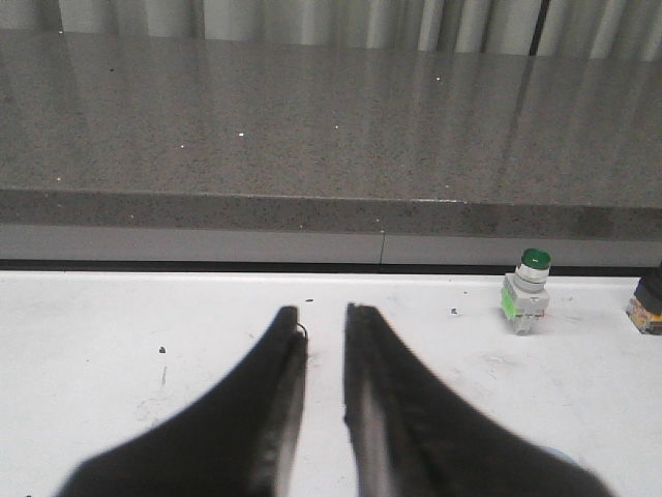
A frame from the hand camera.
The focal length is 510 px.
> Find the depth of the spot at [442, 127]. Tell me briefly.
Roughly 676 mm from the viewpoint.
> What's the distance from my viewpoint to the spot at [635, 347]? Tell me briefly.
Depth: 479 mm.
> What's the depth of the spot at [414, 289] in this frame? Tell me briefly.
Depth: 535 mm.
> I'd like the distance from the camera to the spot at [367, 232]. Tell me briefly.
Close to 527 mm.
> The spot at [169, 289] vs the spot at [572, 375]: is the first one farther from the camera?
yes
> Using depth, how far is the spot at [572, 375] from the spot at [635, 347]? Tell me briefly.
Somewhere around 84 mm.
